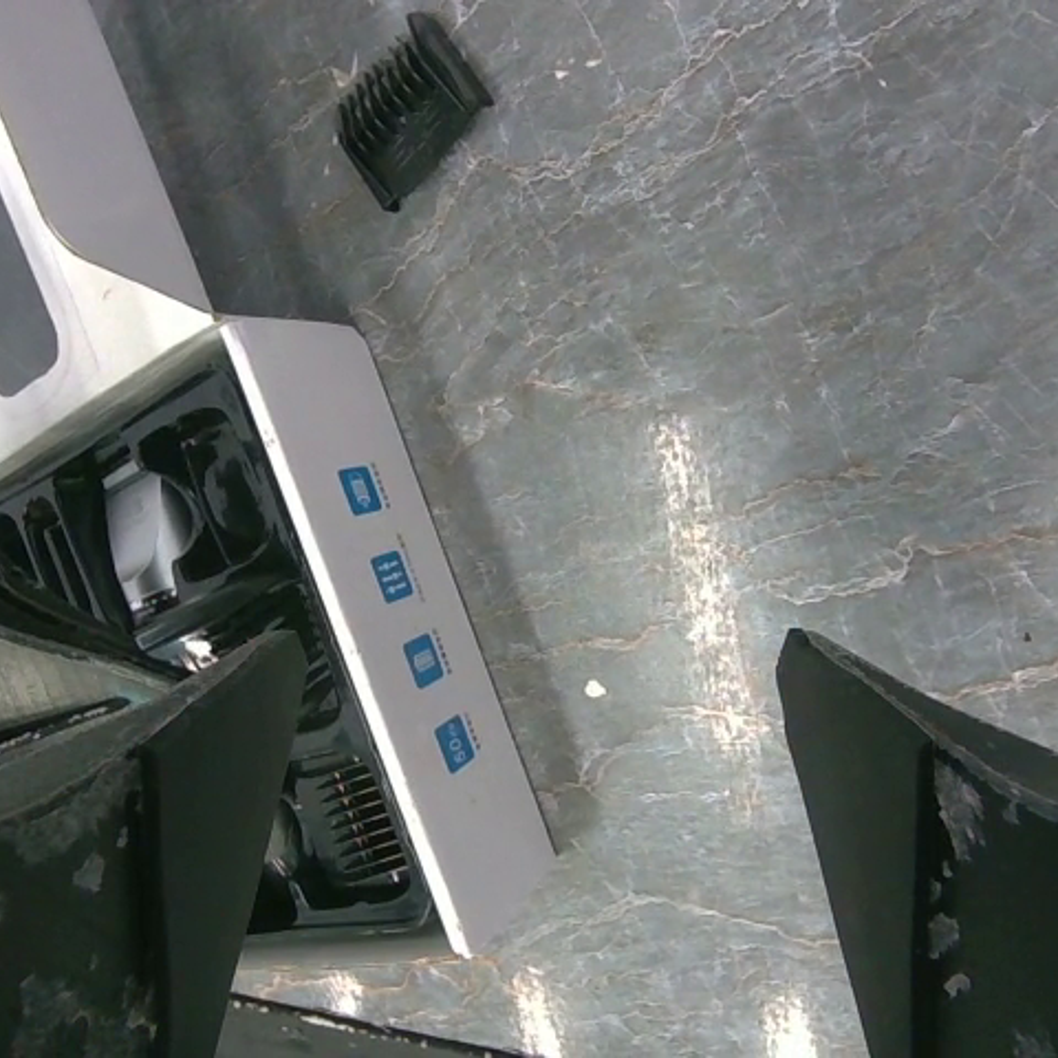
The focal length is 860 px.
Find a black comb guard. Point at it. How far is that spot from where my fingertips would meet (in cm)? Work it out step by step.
Where the fingertips would meet: at (540, 651), depth ≈ 14.9 cm
Black comb guard: at (415, 100), depth ≈ 26.9 cm
Ahead = object depth - fingertip depth = 26.9 - 14.9 = 12.0 cm
Right of the fingertips ≈ -4.1 cm
Down from the fingertips ≈ -15.6 cm
Straight-line distance = sqrt(ahead^2 + right^2 + down^2) = sqrt(12.0^2 + (-4.1)^2 + (-15.6)^2) = 20.1 cm
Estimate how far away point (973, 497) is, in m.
0.23
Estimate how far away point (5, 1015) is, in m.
0.07
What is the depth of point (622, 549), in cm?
27.7
